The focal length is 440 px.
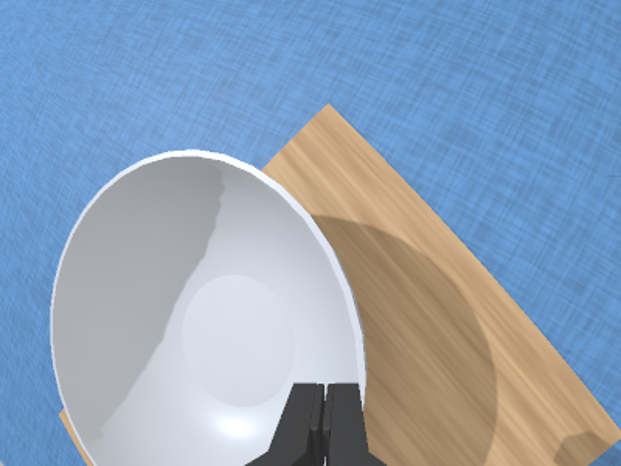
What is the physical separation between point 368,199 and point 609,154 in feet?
0.442

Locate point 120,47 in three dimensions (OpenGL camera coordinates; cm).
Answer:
(-16.9, 16.2, -33.7)

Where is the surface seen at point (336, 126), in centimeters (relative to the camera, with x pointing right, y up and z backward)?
(1.4, 6.2, -24.9)

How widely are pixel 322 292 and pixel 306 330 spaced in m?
0.029

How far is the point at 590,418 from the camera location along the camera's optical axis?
0.584 ft

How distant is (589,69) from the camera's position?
19.7 cm

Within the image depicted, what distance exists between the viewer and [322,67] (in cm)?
25.8

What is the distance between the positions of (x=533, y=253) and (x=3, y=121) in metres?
0.533

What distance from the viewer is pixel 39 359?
1.126ft

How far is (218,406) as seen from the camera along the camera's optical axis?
0.839 ft

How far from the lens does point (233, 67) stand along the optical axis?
0.284 meters

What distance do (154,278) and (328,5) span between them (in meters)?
0.209

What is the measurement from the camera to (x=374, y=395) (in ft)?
0.735

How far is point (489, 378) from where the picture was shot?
0.202 m
